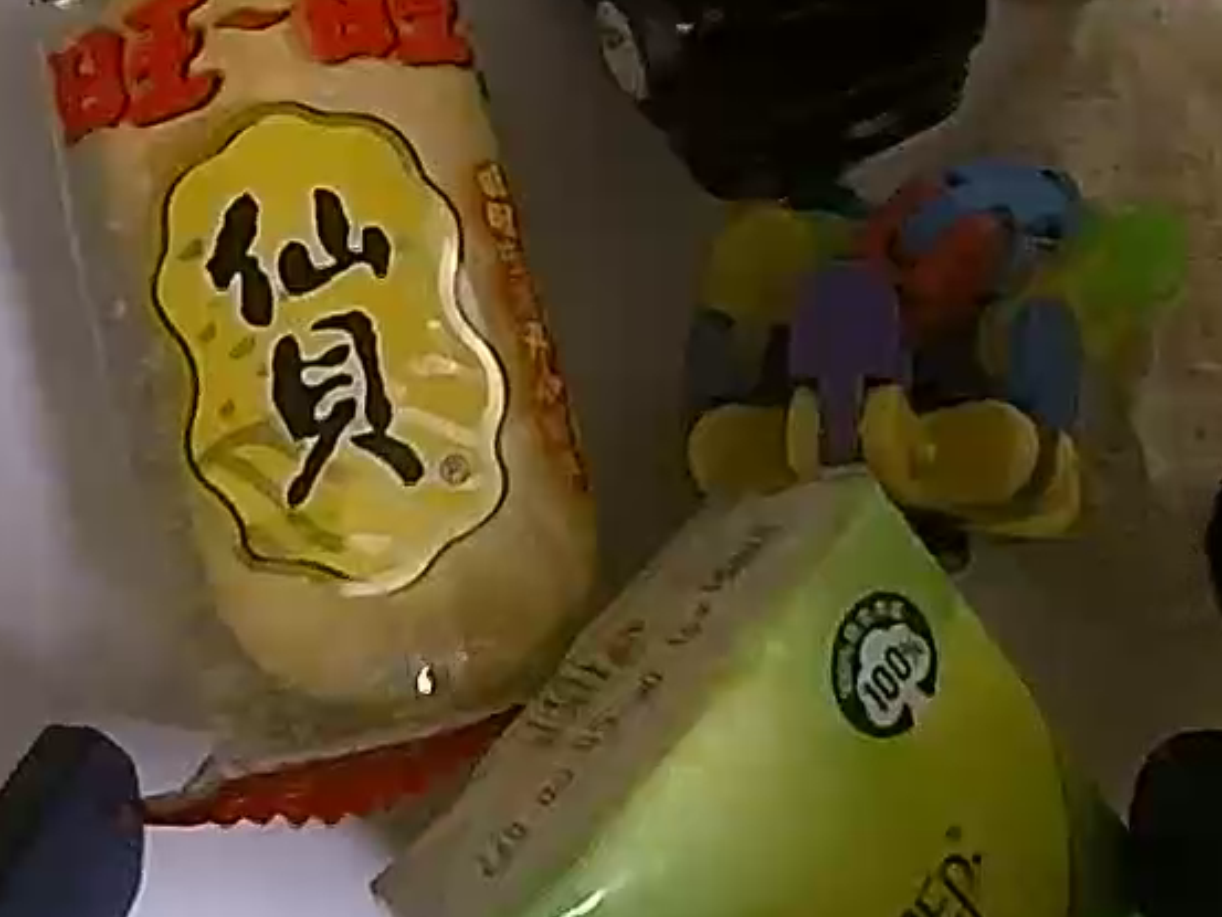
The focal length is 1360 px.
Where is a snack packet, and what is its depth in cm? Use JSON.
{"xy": [295, 219], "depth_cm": 11.1}
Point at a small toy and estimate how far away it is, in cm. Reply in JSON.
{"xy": [920, 339], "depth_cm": 11.1}
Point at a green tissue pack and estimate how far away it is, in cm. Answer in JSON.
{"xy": [785, 858], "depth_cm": 8.7}
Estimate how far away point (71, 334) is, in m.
0.14
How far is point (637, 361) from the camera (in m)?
0.14
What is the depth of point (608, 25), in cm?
12.5
